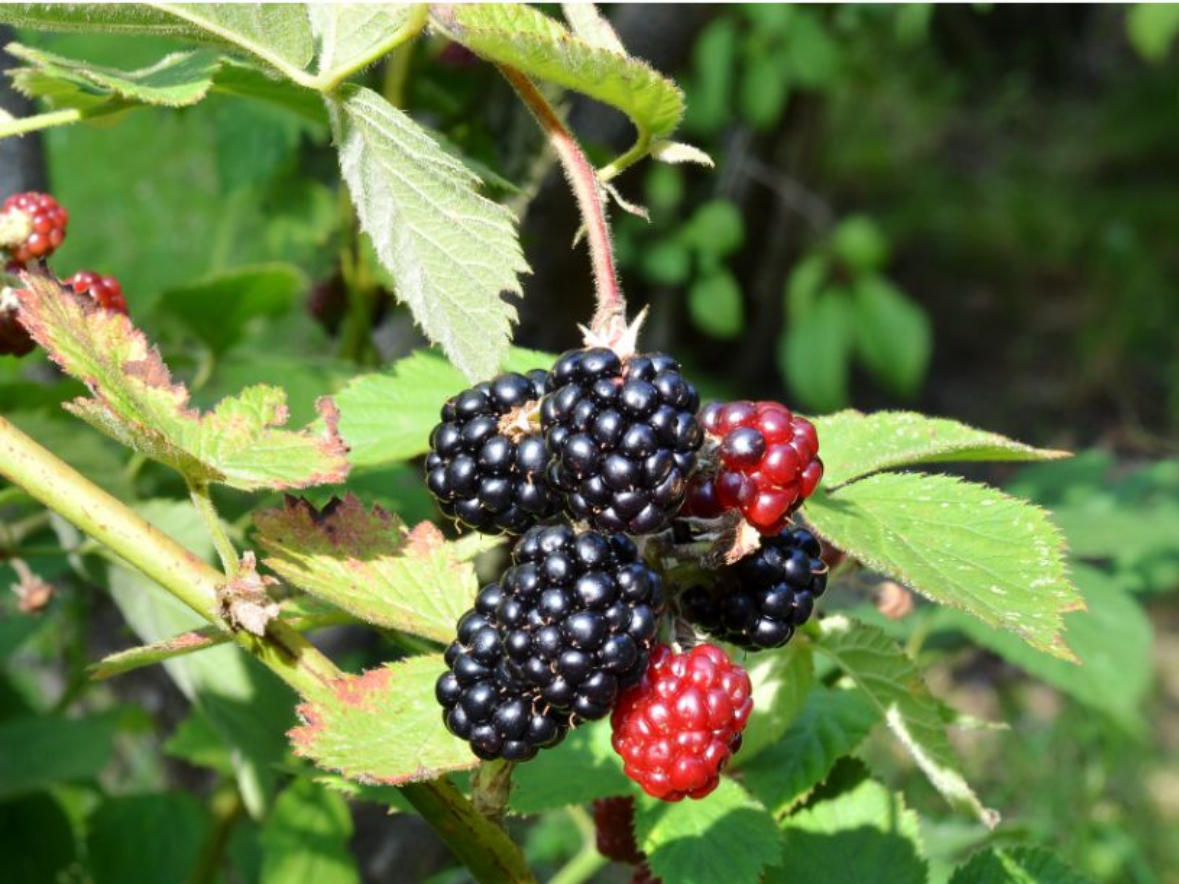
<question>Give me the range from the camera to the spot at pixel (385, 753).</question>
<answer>About 26.2 cm</answer>
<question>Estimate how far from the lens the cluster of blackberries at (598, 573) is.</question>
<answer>About 25.8 cm</answer>
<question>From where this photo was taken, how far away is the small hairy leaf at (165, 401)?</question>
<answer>About 27.2 cm</answer>
